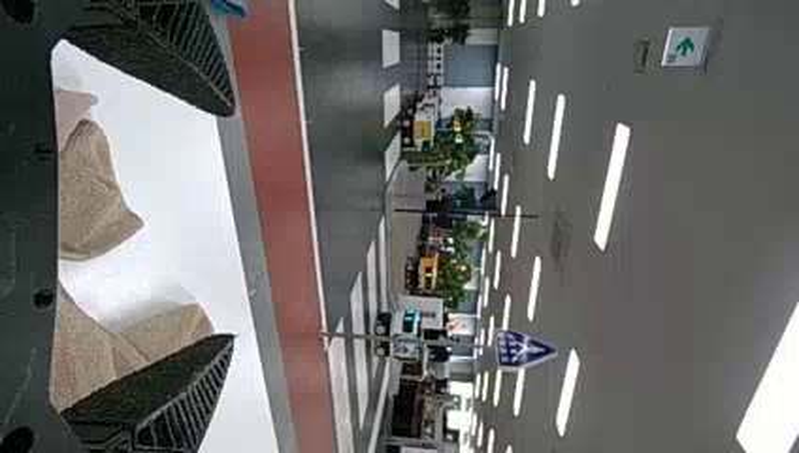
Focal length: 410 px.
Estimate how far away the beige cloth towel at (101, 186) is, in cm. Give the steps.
Physical size ≈ 9.8 cm
Endpoints: (101, 129), (101, 253)
Size in pixels = 253 - 129 = 124 px
Distance = focal length * physical size / size in pixels = 410 * 9.8 / 124 = 32.4 cm
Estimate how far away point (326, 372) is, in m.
3.947
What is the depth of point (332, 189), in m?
3.896
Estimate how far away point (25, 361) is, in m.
0.118
